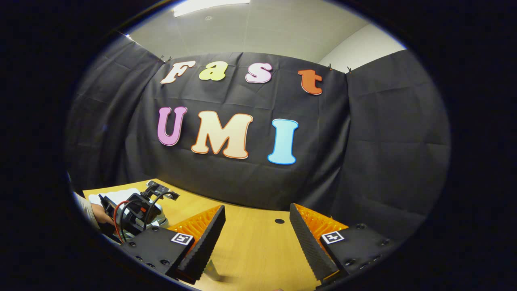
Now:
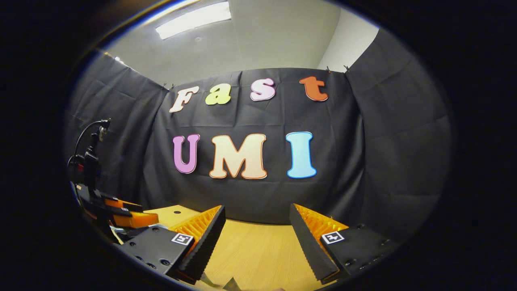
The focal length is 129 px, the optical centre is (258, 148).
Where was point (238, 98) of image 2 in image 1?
[233, 77]
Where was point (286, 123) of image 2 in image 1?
[275, 109]
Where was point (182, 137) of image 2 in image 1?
[169, 109]
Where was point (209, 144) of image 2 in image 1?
[195, 117]
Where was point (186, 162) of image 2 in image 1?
[170, 134]
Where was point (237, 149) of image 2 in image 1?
[222, 127]
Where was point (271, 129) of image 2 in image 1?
[259, 112]
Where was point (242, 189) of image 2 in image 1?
[221, 167]
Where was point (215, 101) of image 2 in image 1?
[209, 77]
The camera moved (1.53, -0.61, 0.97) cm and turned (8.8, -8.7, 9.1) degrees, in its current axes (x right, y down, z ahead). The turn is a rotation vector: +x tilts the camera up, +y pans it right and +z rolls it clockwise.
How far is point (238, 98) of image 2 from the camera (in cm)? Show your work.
In image 1: (233, 77)
Lens distortion: too large to triangulate
Estimated depth ≈ 89.7 cm
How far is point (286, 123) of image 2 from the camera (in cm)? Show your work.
In image 1: (275, 109)
Lens distortion: too large to triangulate
Estimated depth ≈ 77.2 cm
